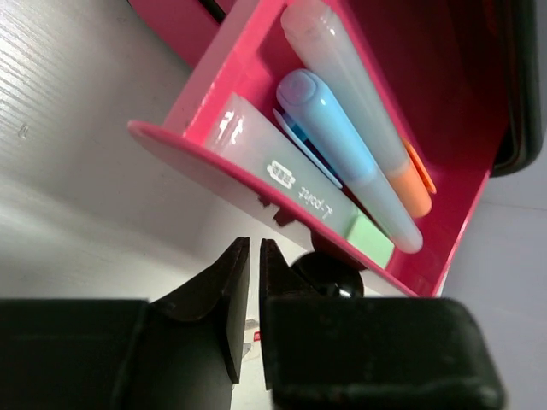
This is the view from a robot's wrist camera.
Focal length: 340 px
lens-to-blue highlighter @ 342,145 distance (cm): 12
lens-to-point at 362,212 distance (cm): 15
lens-to-point at 301,52 distance (cm): 12
lens-to-point at 532,161 distance (cm): 17
lens-to-point at 256,365 distance (cm): 32
